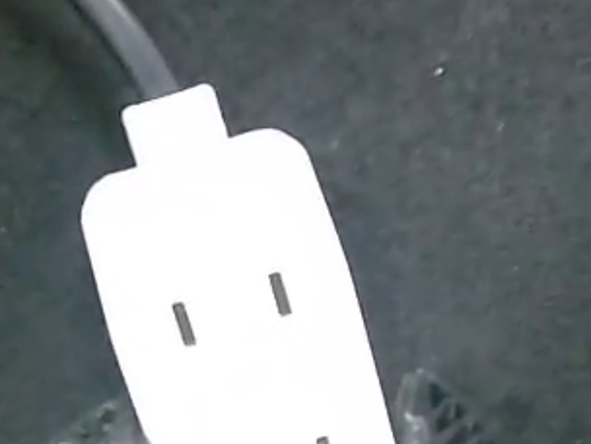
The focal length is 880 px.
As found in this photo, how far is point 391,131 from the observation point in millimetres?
132

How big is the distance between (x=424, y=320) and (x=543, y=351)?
2.0 centimetres

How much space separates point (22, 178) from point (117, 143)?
14 millimetres

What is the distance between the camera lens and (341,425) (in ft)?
0.36

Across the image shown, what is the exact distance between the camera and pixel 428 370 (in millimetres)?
135

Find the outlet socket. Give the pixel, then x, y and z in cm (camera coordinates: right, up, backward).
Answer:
(238, 374), at (-0.7, -1.9, -11.0)

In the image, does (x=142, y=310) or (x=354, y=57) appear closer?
(x=142, y=310)

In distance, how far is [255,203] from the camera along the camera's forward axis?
110 millimetres

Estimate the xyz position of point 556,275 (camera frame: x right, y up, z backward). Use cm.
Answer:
(4.0, -0.8, -13.9)

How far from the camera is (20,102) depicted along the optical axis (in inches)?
4.77

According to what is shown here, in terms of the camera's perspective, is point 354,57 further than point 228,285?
Yes

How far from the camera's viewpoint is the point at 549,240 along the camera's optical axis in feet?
0.45

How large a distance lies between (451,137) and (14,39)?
0.210ft

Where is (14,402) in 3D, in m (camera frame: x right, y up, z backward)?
(-0.040, -0.026, -0.123)

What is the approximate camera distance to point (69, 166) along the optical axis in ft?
0.40

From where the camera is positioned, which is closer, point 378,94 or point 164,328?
point 164,328

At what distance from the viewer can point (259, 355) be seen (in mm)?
110

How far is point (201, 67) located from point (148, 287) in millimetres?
34
